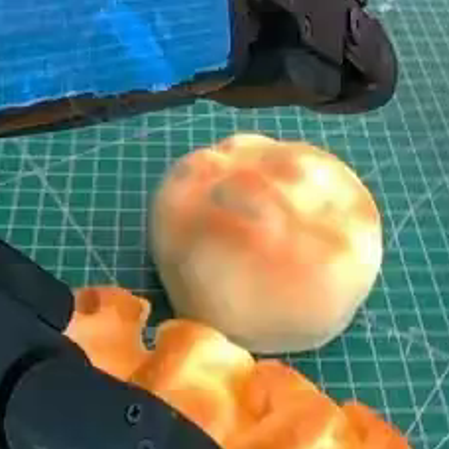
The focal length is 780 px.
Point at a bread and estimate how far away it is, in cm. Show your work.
Pixel: (266, 229)
Endpoints: (160, 186), (369, 291)
Size in pixels = sqrt((369 - 160)^2 + (291 - 186)^2) = 234 px
True size ≈ 7.4 cm
Depth = focal length * true size / size in pixels = 780 * 7.4 / 234 = 24.7 cm
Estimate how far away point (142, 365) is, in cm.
19.8
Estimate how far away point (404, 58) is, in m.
0.387
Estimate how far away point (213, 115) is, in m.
0.338
